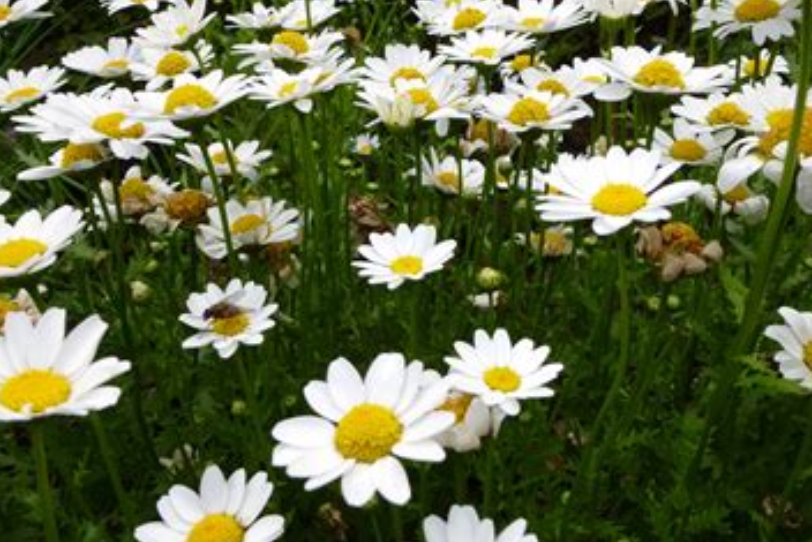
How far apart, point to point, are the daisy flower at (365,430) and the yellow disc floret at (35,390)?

6.2 centimetres or so.

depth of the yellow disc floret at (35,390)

Close to 29.4 centimetres.

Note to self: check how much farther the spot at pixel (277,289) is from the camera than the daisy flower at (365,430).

by 10.8 centimetres

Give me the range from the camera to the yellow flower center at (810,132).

The depth is 32.9 centimetres.

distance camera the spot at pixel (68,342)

About 30.4 centimetres from the camera.

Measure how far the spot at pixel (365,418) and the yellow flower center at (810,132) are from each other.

That's roughly 11.0 centimetres.

